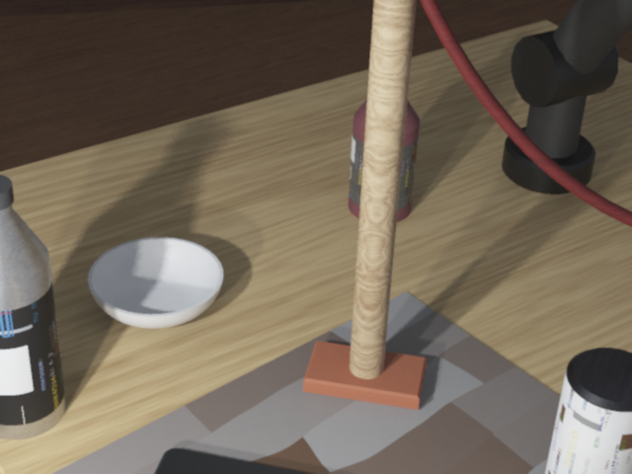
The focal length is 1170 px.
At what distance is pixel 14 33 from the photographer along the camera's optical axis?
2.973 metres

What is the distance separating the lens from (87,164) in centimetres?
125.2

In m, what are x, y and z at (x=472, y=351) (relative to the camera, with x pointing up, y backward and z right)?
(-0.099, -1.013, 0.136)

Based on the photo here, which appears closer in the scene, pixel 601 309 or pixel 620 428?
pixel 620 428

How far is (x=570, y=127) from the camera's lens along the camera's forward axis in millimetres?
1212

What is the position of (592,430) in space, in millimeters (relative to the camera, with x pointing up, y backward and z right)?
(-132, -797, 189)

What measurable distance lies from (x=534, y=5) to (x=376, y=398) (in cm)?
248.5

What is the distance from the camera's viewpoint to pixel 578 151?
4.076 ft

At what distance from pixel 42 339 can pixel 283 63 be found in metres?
2.078

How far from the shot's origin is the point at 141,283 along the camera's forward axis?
1.072 m

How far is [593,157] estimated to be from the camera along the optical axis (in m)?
1.239

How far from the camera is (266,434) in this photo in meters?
0.920

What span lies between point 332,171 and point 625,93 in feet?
1.373

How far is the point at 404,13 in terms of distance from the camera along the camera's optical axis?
77.7 centimetres

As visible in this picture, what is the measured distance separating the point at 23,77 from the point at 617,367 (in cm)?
220.6

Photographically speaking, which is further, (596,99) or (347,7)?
(347,7)

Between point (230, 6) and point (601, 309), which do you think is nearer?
point (601, 309)
